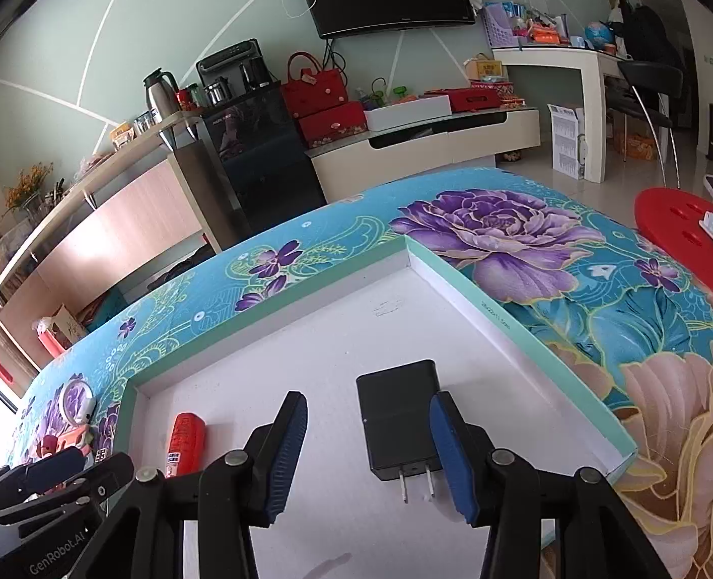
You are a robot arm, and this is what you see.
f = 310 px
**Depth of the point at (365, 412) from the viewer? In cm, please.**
14.0cm

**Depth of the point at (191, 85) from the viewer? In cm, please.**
108.5cm

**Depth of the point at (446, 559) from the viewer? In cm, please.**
9.4cm

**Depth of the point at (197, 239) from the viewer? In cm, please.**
149.5cm

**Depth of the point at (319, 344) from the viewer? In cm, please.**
22.8cm

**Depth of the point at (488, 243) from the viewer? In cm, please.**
26.5cm

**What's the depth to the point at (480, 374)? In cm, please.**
16.7cm

